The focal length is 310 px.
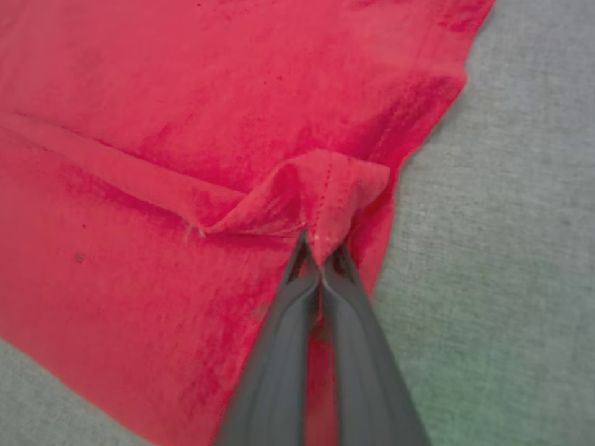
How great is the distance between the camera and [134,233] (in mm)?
124

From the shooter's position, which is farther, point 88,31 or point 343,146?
point 88,31

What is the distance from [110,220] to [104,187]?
1.6 cm

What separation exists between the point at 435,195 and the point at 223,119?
9.0 centimetres

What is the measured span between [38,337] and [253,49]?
0.151m

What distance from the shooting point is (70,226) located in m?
0.132

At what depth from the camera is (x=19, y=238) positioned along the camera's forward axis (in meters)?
0.137

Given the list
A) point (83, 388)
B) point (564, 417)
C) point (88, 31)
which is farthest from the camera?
point (88, 31)

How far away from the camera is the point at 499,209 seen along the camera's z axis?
9.8 cm

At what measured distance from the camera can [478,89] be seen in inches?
4.41

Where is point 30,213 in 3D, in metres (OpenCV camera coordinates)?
(-0.120, -0.004, 0.139)

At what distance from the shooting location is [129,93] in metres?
0.145

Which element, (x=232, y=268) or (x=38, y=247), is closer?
(x=232, y=268)

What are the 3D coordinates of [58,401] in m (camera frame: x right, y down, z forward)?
(-0.092, 0.069, 0.118)

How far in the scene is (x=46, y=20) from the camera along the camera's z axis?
180mm

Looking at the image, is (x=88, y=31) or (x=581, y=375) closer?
(x=581, y=375)

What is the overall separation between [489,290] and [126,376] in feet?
0.421

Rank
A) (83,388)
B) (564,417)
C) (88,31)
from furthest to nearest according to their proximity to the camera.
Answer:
(88,31) → (83,388) → (564,417)

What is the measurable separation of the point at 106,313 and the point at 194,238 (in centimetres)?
4.4

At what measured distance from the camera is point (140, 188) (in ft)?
0.409

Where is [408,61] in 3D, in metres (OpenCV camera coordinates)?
(0.042, -0.062, 0.112)

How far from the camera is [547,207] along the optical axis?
9.5 cm

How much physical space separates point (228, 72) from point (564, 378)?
0.168 m
